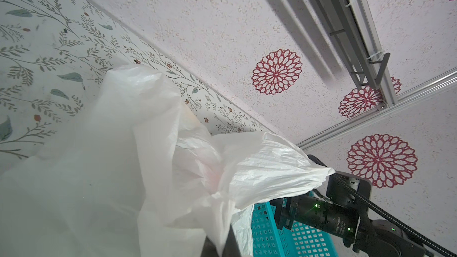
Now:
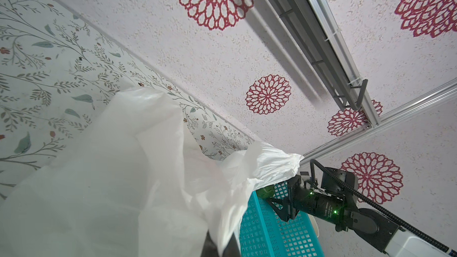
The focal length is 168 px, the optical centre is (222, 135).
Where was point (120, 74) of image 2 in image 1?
[113, 50]
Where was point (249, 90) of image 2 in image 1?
[256, 67]
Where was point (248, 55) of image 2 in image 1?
[256, 27]
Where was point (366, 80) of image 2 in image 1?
[388, 54]
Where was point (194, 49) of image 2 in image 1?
[195, 20]
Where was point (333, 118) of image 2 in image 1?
[345, 98]
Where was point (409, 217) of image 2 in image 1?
[421, 201]
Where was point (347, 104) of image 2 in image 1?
[364, 82]
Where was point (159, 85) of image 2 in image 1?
[157, 63]
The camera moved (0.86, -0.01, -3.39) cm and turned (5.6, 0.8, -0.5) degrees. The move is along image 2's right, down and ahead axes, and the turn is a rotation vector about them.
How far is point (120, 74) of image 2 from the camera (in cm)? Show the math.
Match in image 1: (113, 50)
Lens distortion: small
With the camera's turn undone = (113, 50) rotated by (-5.6, -0.8, 0.5) degrees = (115, 68)
Parallax in y = 68 - 74 = -6 px, too small to triangulate
Depth by eye: about 41.0 cm
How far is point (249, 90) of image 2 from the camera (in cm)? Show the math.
Match in image 1: (256, 67)
Lens distortion: small
With the camera's turn undone = (256, 67) rotated by (-5.6, -0.8, 0.5) degrees = (253, 86)
Parallax in x = 253 - 249 = 4 px, too small to triangulate
Depth by eye: about 63.0 cm
